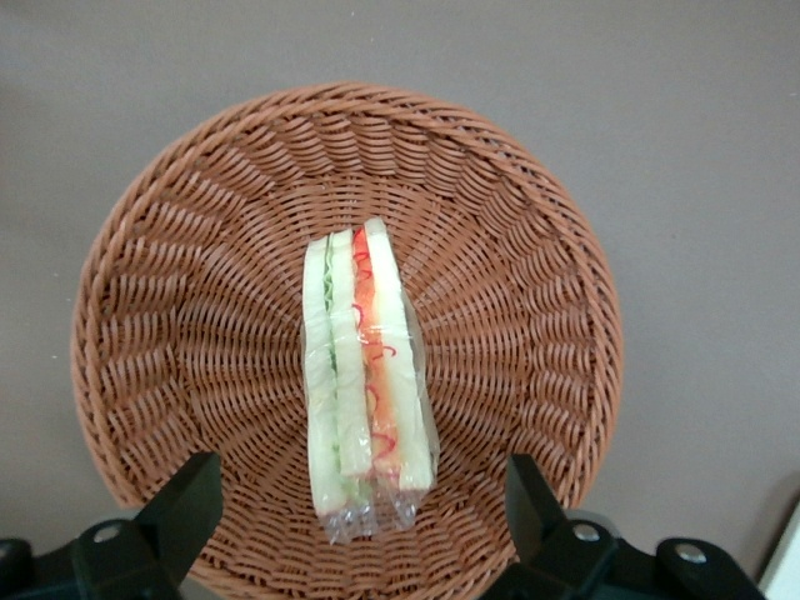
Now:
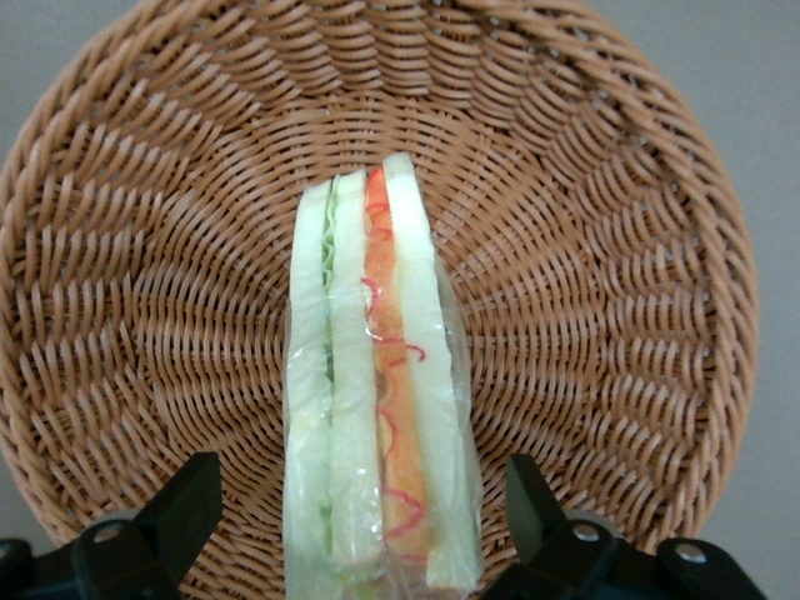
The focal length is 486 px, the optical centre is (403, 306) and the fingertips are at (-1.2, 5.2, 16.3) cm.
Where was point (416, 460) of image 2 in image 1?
[391, 414]
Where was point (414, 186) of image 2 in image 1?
[386, 241]
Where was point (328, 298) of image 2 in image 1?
[330, 318]
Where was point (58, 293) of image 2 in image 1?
[127, 322]
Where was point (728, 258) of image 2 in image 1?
[599, 286]
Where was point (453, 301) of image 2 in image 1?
[414, 318]
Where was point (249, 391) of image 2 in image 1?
[266, 393]
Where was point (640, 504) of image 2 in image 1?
[555, 462]
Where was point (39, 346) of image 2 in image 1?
[113, 361]
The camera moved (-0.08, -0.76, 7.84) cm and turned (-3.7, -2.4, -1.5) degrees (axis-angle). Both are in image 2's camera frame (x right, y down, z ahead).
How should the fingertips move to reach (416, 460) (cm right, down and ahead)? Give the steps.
In image 1: (391, 414)
Lens distortion: small
With the camera's turn undone = (391, 414) rotated by (3.7, 2.4, 1.5) degrees = (409, 381)
Disparity in y = 381 - 460 = -79 px
Pixels from centre = 381 - 306 = 75 px
Depth = (focal length * move down - pixels from centre * move ahead) / disparity = (486 * (-0.76) - 75 * 7.84) / (-79) = (-369.36 - 588) / (-79) = -957.36 / (-79) = 12.1 cm
Right of the camera = (x - centre x) * depth / focal length = (416 - 403) * 12.1 / 486 = 0.3 cm
Down from the camera = (y - centre y) * depth / focal length = (460 - 306) * 12.1 / 486 = 3.8 cm
Offset = (right, down, depth) - fingertips = (0.3, 3.8, 12.1) - (-1.2, 5.2, 16.3) = (1.5, -1.4, -4.2) cm
Between the fingers? no
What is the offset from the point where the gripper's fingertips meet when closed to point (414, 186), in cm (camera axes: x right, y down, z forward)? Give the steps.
In image 1: (386, 241)
Lens distortion: small
With the camera's turn undone = (386, 241) rotated by (3.7, 2.4, 1.5) degrees = (408, 209)
Disparity in y = 209 - 186 = 23 px
Pixels from centre = 209 - 306 = -97 px
Depth = (focal length * move down - pixels from centre * move ahead) / disparity = (486 * (-0.76) - (-97) * 7.84) / 23 = (-369.36 - (-760.48)) / 23 = 391.12 / 23 = 17.0 cm
Right of the camera = (x - centre x) * depth / focal length = (414 - 403) * 17.0 / 486 = 0.4 cm
Down from the camera = (y - centre y) * depth / focal length = (186 - 306) * 17.0 / 486 = -4.2 cm
Offset = (right, down, depth) - fingertips = (0.4, -4.2, 17.0) - (-1.2, 5.2, 16.3) = (1.6, -9.4, 0.7) cm
Between the fingers? no
